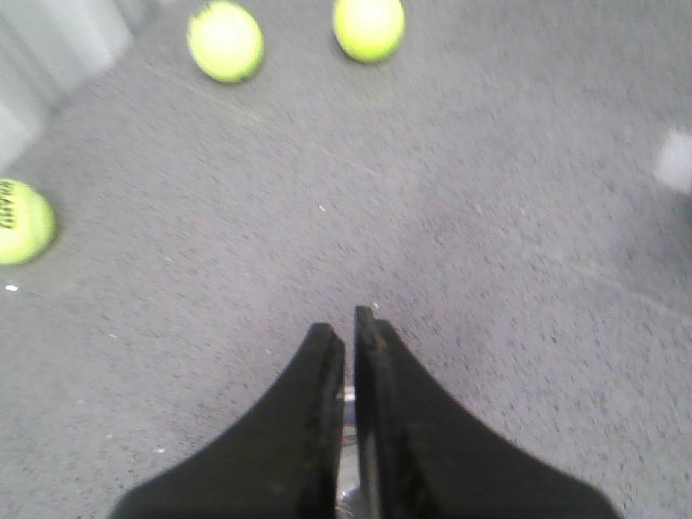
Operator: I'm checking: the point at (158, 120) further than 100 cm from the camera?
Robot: No.
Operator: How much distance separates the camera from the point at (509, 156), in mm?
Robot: 463
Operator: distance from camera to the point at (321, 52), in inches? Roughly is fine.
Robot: 21
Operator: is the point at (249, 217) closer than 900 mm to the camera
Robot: Yes.
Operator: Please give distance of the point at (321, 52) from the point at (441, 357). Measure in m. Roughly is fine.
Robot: 0.33
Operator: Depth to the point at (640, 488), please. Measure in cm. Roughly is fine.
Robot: 34
